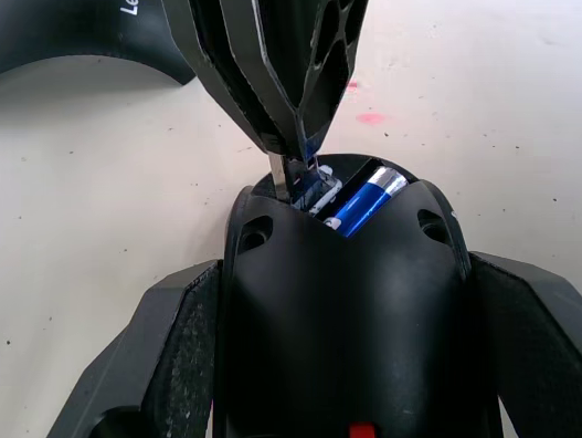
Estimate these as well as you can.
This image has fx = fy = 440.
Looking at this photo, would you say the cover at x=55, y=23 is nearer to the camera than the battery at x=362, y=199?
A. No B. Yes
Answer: A
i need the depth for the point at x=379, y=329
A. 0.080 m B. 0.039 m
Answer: A
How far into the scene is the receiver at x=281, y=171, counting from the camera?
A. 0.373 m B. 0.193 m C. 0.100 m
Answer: C
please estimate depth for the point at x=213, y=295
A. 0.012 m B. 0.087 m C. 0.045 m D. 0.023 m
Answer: B
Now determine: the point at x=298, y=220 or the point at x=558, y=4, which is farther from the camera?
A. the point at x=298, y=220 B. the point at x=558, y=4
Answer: B
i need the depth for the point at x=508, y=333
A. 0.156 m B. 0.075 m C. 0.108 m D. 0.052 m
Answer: B
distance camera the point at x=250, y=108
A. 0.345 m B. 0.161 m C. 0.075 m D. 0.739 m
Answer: C
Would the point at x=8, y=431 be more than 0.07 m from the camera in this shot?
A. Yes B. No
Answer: A
